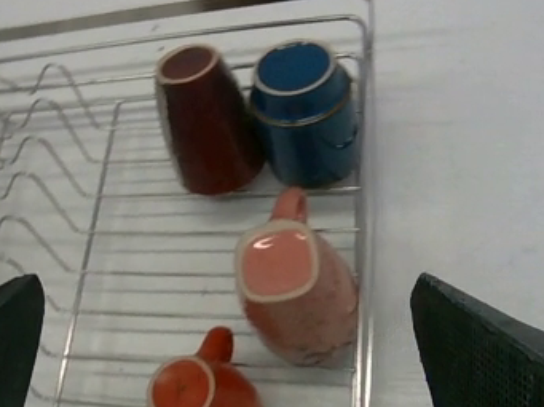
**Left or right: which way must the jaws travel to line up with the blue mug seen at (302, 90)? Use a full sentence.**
With respect to the fingers, the blue mug seen at (302, 90) is located on the right.

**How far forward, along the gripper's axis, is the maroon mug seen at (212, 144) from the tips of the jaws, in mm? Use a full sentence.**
Along the tool axis, the maroon mug seen at (212, 144) sits beyond the tool tip by 204 mm.

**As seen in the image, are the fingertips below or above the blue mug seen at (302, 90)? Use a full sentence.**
In the image, the fingertips are below the blue mug seen at (302, 90).

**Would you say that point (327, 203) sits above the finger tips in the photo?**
Yes.

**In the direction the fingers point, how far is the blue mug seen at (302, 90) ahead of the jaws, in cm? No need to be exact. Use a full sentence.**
The forward distance from the fingertips along the approach axis to the blue mug seen at (302, 90) is 19 cm.

